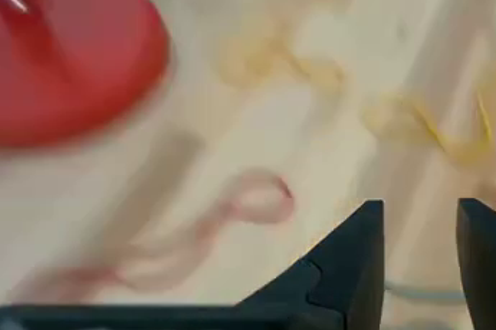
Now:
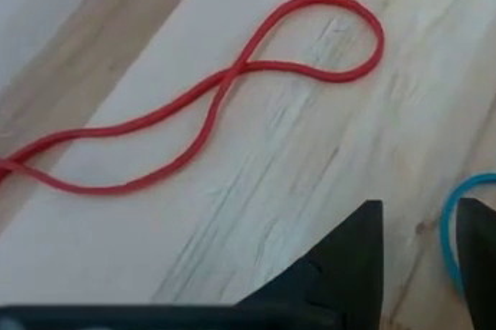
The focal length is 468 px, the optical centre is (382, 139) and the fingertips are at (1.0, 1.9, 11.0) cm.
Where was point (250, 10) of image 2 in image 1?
[220, 187]
